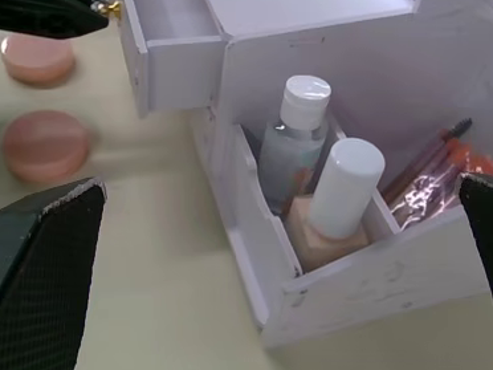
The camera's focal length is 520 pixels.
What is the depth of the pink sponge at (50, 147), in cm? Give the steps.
Physical size ≈ 5.4 cm
Edge pixels: (3, 147), (89, 147)
Apparent size = 89 - 3 = 86 px
Distance = focal length · physical size / apparent size = 520 · 5.4 / 86 = 32.7 cm
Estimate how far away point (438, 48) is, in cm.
31.0
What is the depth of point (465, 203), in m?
0.101
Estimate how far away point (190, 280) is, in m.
0.302
